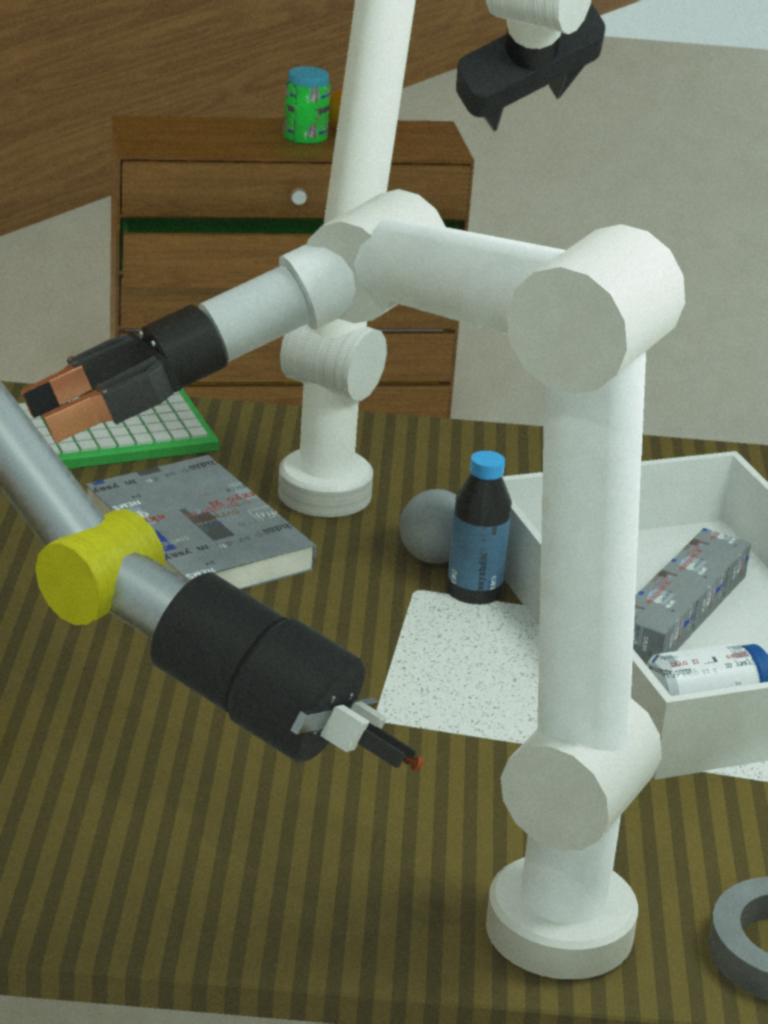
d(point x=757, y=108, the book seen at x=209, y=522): 3.98m
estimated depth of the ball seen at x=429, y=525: 2.00m
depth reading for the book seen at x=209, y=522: 2.03m
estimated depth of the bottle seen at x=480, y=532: 1.94m
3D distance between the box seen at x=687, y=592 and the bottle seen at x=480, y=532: 0.19m
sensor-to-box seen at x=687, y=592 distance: 1.95m
